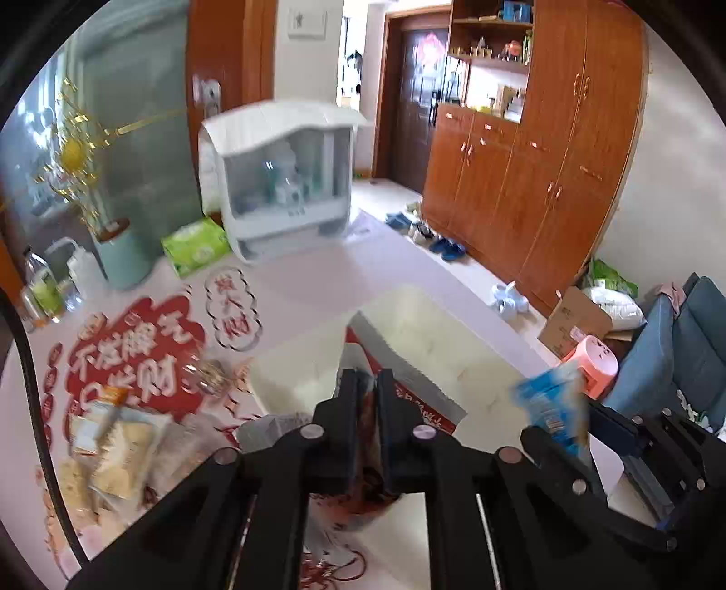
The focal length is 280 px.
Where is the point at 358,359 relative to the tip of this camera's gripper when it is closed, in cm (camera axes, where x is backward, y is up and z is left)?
(-2.7, 0.5, 0.1)

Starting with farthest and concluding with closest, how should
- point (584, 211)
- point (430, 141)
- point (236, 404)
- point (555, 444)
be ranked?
point (430, 141), point (584, 211), point (236, 404), point (555, 444)

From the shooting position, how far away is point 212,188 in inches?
18.96

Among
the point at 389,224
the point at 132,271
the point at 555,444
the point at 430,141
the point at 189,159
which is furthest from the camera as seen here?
the point at 430,141

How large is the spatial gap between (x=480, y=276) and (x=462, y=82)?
5.437 feet

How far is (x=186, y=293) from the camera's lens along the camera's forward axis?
45.7 cm

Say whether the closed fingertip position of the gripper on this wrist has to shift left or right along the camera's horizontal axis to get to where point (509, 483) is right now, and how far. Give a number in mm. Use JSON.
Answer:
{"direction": "right", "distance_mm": 38}

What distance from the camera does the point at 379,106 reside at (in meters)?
2.480

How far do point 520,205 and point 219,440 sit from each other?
72.64 inches

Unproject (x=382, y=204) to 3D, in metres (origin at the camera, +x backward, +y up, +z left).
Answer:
(-2.561, 0.995, -0.207)

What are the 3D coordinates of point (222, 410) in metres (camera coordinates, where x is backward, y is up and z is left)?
(-0.310, -0.131, 0.178)

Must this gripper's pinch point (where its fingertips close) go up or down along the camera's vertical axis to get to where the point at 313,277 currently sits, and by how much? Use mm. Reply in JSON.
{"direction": "up", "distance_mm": 90}

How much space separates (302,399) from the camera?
0.333 meters

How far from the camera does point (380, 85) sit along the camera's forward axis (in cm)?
230.1

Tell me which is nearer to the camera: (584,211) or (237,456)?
(237,456)

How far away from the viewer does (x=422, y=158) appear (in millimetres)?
2613

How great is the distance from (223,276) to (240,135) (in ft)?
0.889

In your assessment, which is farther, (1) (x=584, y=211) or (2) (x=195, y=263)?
(1) (x=584, y=211)

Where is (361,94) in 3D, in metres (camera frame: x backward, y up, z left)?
(-2.507, 2.432, -0.007)

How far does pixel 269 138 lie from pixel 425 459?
0.454 metres

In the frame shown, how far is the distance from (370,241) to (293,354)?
388mm

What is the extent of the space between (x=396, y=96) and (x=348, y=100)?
21.60 inches

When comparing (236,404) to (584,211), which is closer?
(236,404)

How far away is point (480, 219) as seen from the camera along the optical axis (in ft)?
5.815

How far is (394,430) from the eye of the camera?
8.0 centimetres

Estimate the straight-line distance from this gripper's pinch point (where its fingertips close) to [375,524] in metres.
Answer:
0.214

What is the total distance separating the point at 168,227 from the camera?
0.546 m
